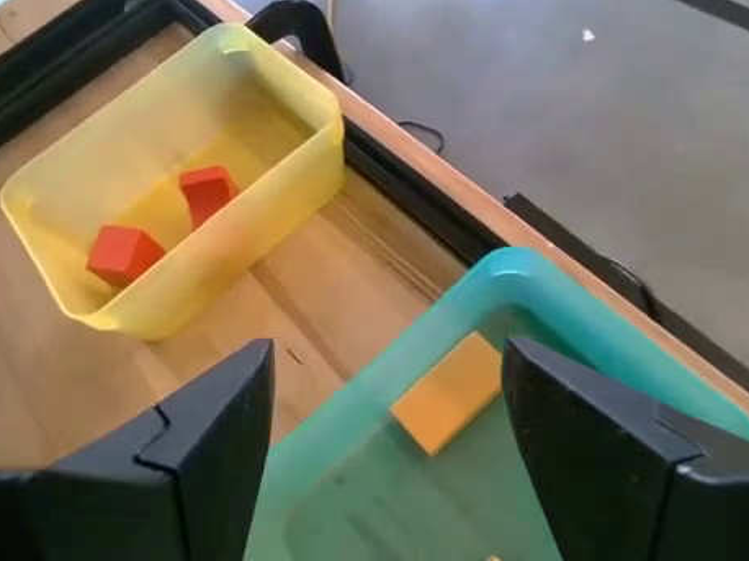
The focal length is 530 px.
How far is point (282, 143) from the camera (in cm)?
38.3
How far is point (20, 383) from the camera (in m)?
0.34
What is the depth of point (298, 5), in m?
0.39
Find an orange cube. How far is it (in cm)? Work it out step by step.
Position in the image: (208, 190)
Endpoints: (186, 202), (234, 186)
Size in the image = √((234 − 186)² + (202 − 186)²) = 51 px
Physical size ≈ 3.3 cm
Depth = focal length × physical size ÷ size in the image = 530 × 3.3 ÷ 51 = 34.3 cm
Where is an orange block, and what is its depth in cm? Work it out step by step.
Position in the image: (125, 251)
Endpoints: (100, 277), (142, 231)
Size in the image = √((142 − 100)² + (277 − 231)²) = 62 px
Physical size ≈ 3.7 cm
Depth = focal length × physical size ÷ size in the image = 530 × 3.7 ÷ 62 = 31.6 cm
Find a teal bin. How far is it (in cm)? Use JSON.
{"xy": [360, 501], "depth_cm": 26.7}
